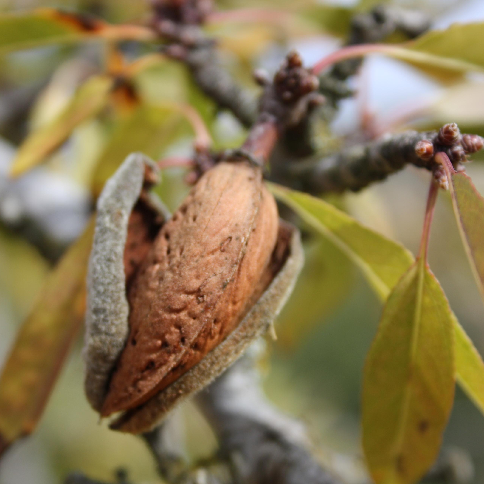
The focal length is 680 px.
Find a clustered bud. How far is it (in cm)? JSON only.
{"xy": [449, 147], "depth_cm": 8.0}
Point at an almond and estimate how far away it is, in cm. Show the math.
Location: (195, 281)
Edge pixels: (106, 414), (259, 170)
Span in pixels = √((259 − 106)² + (414 − 170)²) = 288 px
Physical span ≈ 3.5 cm
Distance from the camera = focal length × physical span ÷ span in pixels = 680 × 3.5 ÷ 288 = 8.3 cm
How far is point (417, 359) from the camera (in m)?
0.087
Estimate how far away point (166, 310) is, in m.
0.082
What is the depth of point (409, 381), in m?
0.088
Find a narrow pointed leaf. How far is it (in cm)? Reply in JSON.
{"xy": [401, 262], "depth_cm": 9.2}
